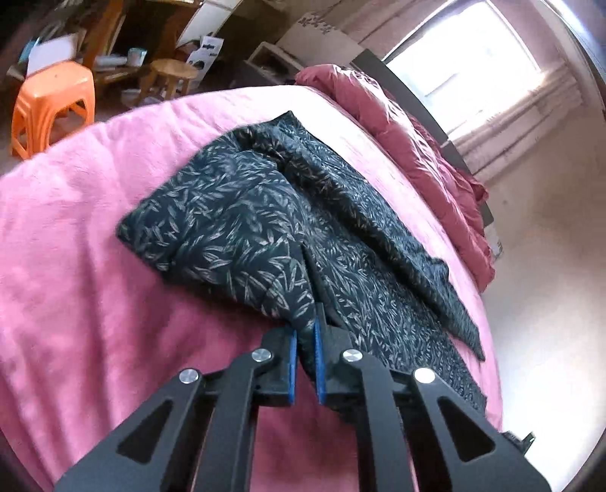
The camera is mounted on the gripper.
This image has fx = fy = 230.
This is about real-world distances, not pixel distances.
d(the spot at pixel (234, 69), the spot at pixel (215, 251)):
160.2 cm
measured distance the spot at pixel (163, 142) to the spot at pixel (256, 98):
22.9 cm
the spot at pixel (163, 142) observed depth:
15.7 cm
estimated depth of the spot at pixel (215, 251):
10.8 cm
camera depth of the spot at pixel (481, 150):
138.2 cm
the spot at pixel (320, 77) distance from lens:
75.0 cm
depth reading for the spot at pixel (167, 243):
10.8 cm
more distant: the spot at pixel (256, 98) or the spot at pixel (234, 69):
the spot at pixel (234, 69)
